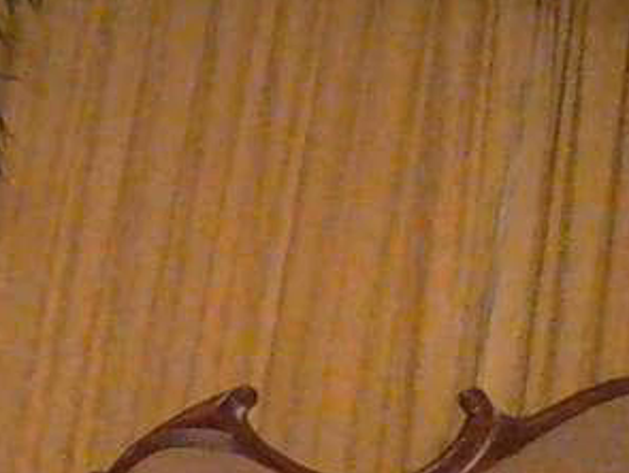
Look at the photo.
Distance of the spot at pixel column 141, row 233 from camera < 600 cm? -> yes
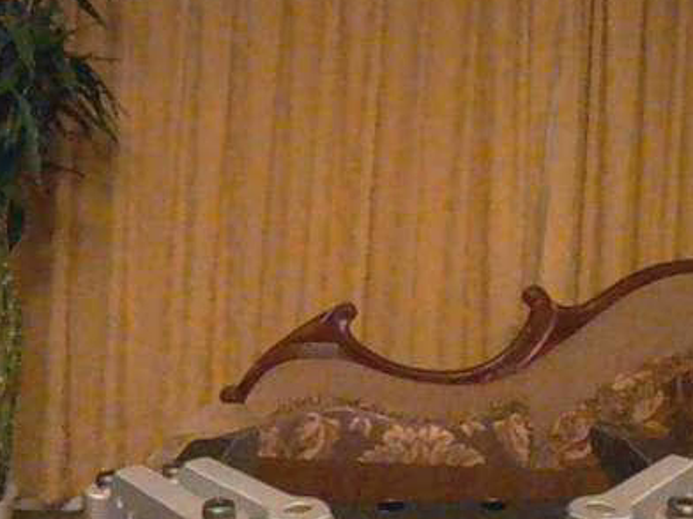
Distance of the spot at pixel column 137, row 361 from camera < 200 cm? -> no
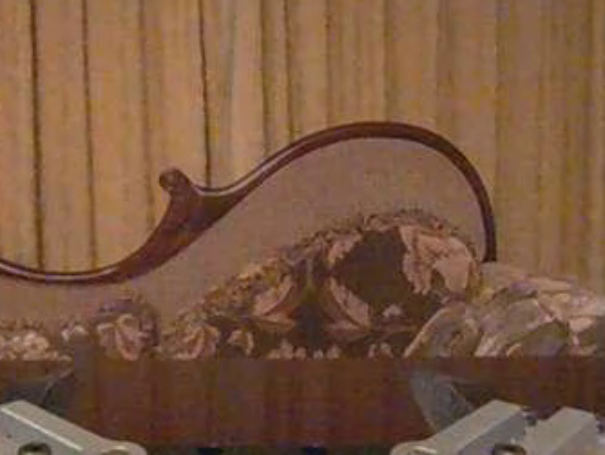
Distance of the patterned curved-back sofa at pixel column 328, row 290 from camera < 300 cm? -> yes
